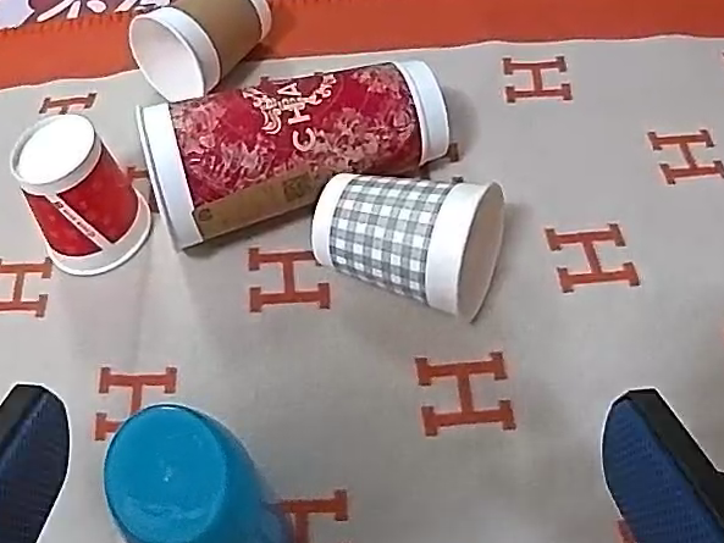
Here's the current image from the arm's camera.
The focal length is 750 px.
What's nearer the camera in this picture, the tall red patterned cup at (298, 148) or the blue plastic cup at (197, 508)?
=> the blue plastic cup
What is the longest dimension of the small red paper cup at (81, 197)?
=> 10.1cm
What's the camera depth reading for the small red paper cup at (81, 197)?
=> 41.5cm
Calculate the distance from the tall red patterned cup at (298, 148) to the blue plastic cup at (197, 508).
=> 21.6cm
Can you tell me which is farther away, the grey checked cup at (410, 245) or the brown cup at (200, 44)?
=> the brown cup
